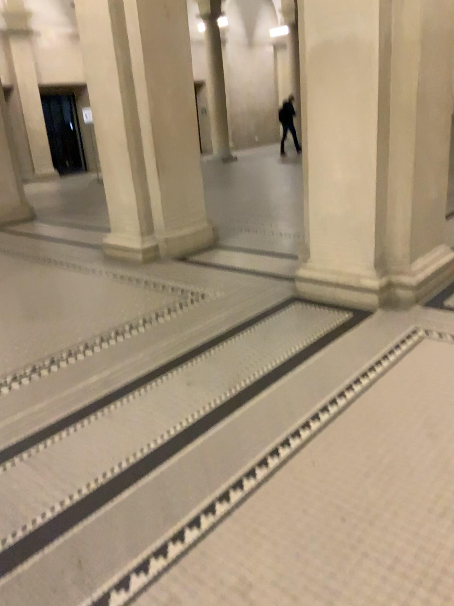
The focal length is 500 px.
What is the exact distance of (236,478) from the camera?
6.88ft

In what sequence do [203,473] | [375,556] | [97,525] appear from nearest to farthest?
[375,556] → [97,525] → [203,473]

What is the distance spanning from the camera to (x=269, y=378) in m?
2.89

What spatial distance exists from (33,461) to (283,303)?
7.58 feet

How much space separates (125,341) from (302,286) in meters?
1.48

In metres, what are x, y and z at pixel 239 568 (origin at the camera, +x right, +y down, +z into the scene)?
(0.04, 0.89, 1.66)

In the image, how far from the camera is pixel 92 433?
2.50 meters

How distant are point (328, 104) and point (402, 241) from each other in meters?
1.07

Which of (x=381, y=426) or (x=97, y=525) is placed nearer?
(x=97, y=525)

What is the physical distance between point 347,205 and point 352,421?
1.71 metres

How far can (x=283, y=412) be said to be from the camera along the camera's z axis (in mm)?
2545

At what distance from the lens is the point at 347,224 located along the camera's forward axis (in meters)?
3.62

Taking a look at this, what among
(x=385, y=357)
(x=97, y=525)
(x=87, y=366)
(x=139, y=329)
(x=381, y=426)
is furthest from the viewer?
(x=139, y=329)

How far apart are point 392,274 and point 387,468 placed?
5.91 ft

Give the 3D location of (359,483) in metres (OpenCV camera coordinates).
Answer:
(0.53, 0.74, 2.00)

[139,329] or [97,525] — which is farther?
[139,329]

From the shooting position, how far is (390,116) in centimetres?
334

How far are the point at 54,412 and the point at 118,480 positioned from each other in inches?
29.9

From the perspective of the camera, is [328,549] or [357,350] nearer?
[328,549]

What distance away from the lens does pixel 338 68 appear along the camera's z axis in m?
3.33

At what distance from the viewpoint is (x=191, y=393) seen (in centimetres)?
281

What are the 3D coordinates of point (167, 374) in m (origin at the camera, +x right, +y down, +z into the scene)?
(-0.35, 0.47, 3.05)

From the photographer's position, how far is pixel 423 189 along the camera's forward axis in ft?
11.6
